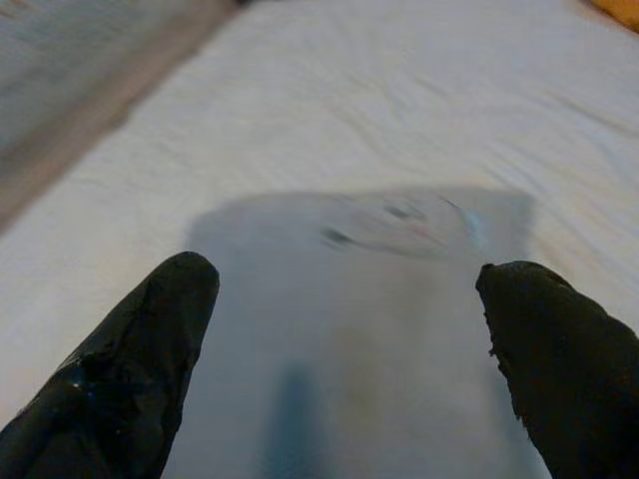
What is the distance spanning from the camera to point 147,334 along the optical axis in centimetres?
7.1

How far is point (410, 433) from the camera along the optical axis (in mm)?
263

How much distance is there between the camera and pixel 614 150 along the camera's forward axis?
0.414 meters

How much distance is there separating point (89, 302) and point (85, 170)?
283mm

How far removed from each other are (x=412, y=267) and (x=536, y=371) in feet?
0.937

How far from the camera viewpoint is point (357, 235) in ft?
1.318

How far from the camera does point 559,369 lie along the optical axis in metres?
0.072

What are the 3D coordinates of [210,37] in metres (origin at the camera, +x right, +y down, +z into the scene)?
(-0.246, -0.450, 0.911)

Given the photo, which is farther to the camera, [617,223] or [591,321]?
[617,223]

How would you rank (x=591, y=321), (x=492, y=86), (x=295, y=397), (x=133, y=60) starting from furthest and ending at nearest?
(x=133, y=60) → (x=492, y=86) → (x=295, y=397) → (x=591, y=321)

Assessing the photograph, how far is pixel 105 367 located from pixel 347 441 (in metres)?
0.244

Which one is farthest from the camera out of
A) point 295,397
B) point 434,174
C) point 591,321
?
point 434,174

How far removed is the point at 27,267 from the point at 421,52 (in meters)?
0.625

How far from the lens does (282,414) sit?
29.1 centimetres

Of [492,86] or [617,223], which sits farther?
[492,86]

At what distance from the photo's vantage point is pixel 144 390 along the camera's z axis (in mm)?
66

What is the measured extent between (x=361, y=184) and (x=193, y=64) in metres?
0.573

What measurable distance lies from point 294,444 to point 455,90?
48.0 cm

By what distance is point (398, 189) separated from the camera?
0.437 metres

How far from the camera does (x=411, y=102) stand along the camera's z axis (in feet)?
1.807

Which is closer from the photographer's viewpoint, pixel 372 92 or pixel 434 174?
pixel 434 174

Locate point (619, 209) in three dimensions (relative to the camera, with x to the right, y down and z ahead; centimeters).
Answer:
(27.1, -2.5, 36.5)

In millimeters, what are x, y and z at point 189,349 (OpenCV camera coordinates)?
(-26, 23, 82)
